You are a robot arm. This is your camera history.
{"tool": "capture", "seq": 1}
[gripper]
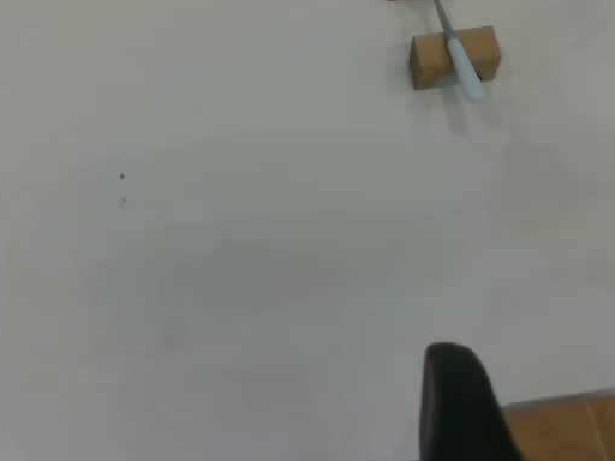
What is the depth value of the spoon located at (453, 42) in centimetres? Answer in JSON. {"answer_cm": 53.9}
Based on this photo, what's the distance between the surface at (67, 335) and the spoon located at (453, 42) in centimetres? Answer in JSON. {"answer_cm": 34.2}
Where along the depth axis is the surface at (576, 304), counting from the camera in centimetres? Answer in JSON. {"answer_cm": 49.3}
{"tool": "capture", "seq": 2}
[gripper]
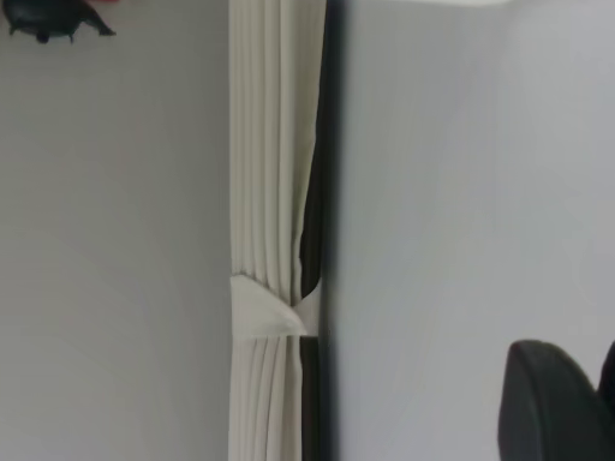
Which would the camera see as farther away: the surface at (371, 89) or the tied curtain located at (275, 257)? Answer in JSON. {"answer": "tied curtain located at (275, 257)"}
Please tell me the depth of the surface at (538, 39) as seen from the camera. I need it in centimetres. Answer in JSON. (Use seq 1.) {"answer_cm": 59.3}
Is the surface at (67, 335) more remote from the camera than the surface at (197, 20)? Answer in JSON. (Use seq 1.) {"answer": false}
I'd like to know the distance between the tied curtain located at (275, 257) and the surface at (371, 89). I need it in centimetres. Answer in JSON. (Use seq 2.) {"answer_cm": 33.2}
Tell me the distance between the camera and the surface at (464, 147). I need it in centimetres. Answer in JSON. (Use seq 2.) {"answer_cm": 78.1}
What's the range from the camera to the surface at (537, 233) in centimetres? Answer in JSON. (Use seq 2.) {"answer_cm": 65.6}
